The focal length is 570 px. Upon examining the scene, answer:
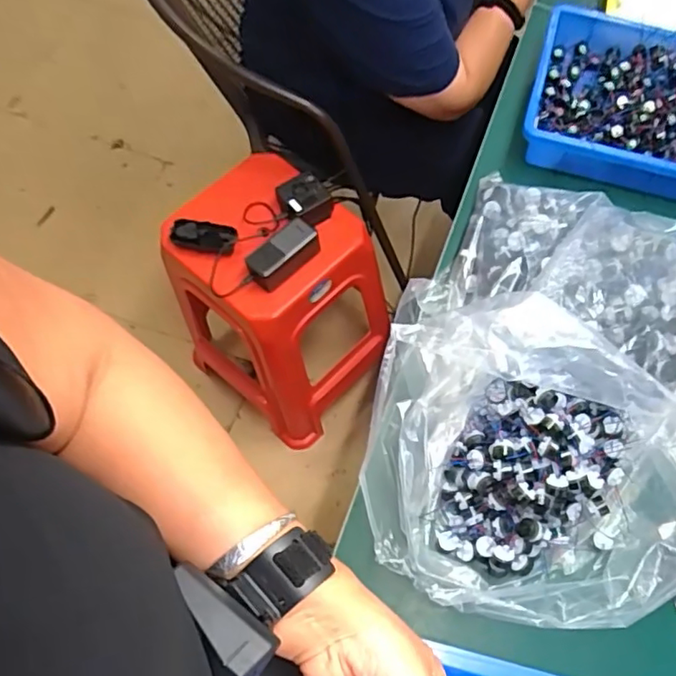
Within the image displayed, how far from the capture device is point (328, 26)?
93.5cm

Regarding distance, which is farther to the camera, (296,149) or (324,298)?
(296,149)

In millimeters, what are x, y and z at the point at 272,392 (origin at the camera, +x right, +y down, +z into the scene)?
(-138, 136, 1308)

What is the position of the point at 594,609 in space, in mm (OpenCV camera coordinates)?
(253, 268, 487)

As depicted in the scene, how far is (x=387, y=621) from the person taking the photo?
30.3cm

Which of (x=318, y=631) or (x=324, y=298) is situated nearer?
(x=318, y=631)

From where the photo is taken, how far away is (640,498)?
0.564 m

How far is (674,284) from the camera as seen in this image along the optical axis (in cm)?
62.9

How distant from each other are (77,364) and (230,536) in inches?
4.56

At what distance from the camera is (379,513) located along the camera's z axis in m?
0.558

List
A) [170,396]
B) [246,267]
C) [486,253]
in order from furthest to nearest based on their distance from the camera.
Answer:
[246,267] → [486,253] → [170,396]

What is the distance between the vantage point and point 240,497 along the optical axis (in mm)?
318

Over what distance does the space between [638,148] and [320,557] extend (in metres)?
0.700

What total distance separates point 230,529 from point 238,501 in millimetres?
16

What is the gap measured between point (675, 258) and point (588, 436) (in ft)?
0.819

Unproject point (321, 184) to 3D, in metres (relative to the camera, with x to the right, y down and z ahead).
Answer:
(-0.018, -0.260, 1.125)

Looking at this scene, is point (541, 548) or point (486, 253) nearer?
point (541, 548)

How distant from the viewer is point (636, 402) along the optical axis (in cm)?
46.8

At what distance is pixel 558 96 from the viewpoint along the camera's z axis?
2.822 feet

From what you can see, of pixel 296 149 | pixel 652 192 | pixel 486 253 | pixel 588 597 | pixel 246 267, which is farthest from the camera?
pixel 296 149

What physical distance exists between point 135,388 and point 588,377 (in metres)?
0.359

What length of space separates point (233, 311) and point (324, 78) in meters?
0.404

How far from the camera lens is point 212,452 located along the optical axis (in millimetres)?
327
